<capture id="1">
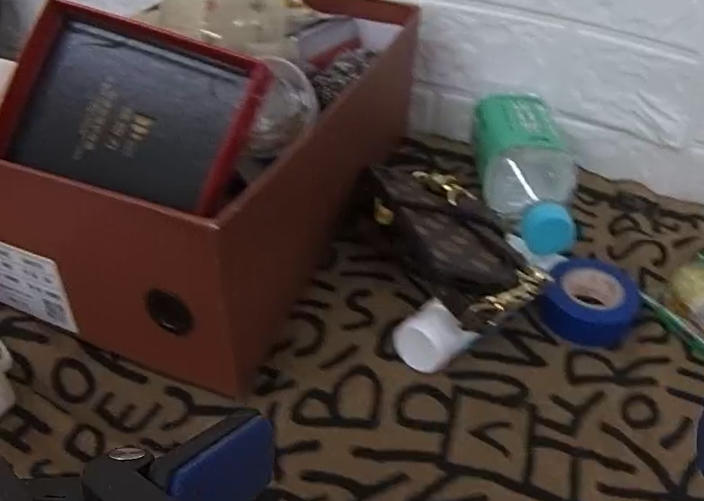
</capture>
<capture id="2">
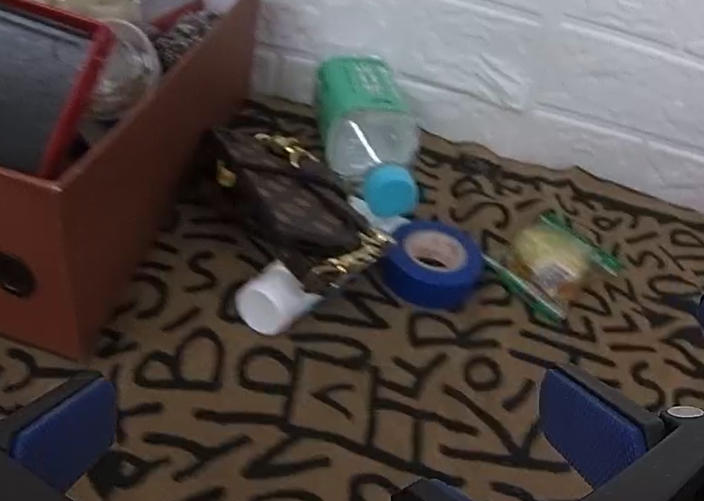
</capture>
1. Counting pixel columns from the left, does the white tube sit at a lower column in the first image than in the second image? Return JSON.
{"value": "no"}
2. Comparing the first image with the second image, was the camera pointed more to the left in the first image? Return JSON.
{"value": "yes"}
